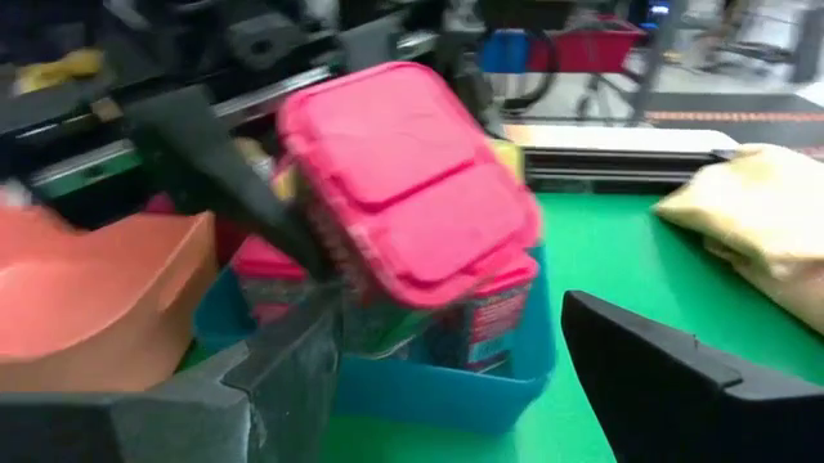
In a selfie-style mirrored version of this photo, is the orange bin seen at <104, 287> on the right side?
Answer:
yes
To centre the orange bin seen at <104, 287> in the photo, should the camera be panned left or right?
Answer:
left
